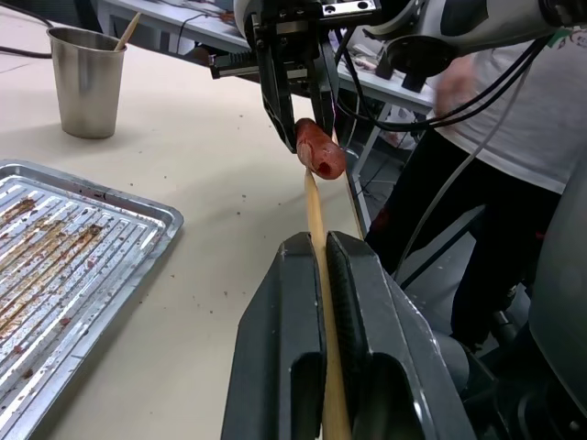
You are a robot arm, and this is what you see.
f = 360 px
Give me the depth of point (186, 270). -> 0.234m
the depth at point (296, 127)? -> 0.213m
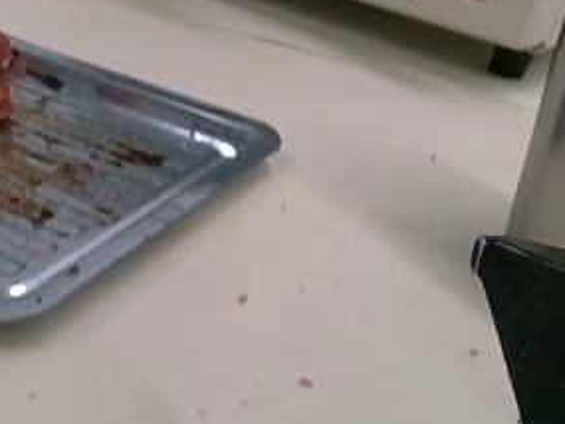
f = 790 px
Give me the depth of point (284, 423). -> 0.181m
the depth at point (385, 288)? -> 0.242m
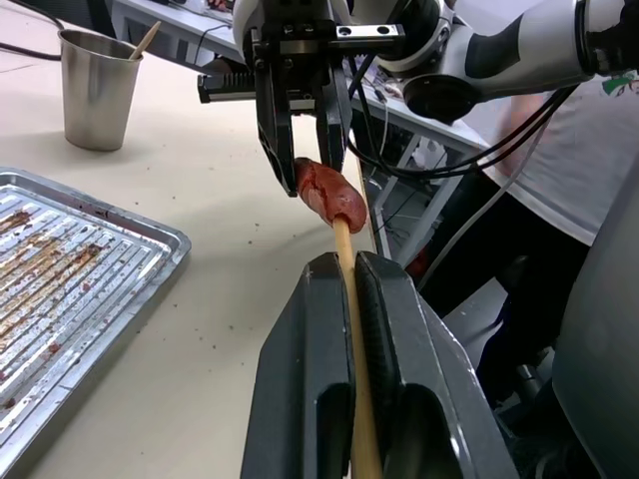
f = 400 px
Give me the depth of point (113, 141). -> 0.353m
the depth at point (44, 389)? -> 0.162m
